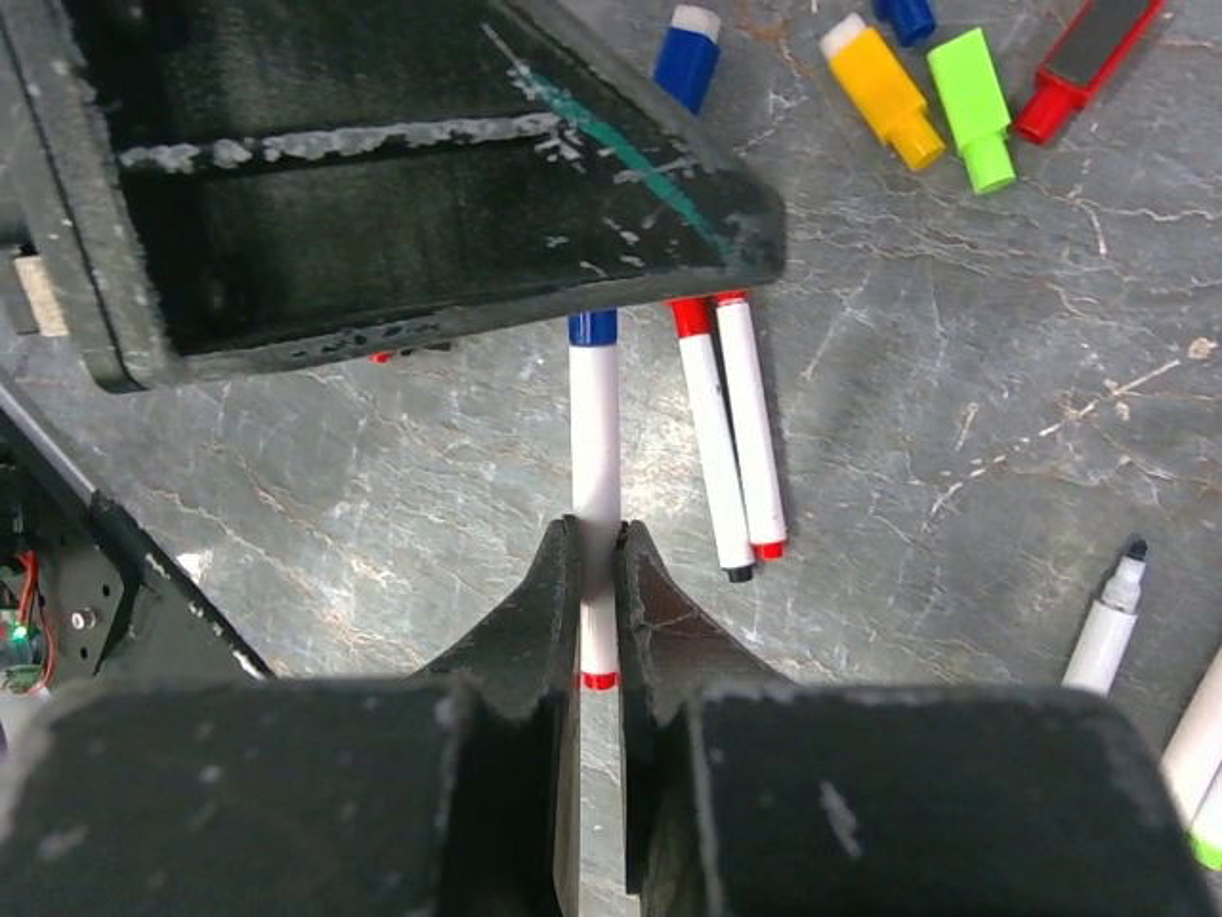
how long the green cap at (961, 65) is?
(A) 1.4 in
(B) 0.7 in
A
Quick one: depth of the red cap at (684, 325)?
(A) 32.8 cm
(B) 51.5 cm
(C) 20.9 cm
C
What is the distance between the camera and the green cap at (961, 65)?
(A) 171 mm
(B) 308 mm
A
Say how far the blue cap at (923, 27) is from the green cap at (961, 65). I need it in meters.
0.015 m
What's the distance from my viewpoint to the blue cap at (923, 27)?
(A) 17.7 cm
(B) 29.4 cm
A
